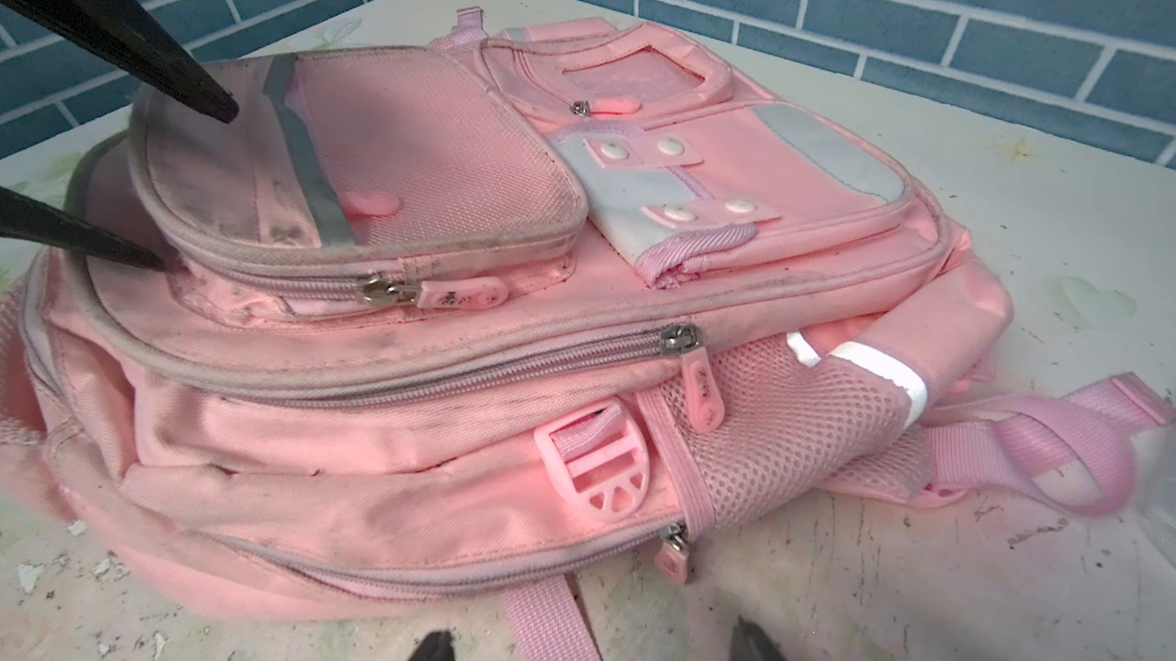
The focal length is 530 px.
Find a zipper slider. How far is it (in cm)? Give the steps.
Location: (683, 342)
Endpoints: (674, 325), (710, 431)
Apparent span = √((710 − 674)² + (431 − 325)²) = 112 px
Physical span ≈ 3.8 cm
Depth = focal length × physical span / apparent span = 530 × 3.8 / 112 = 18.0 cm
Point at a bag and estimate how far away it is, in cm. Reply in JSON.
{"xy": [465, 364], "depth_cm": 16.2}
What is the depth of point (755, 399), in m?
0.20
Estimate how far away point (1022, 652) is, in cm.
18.8
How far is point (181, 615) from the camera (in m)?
0.21
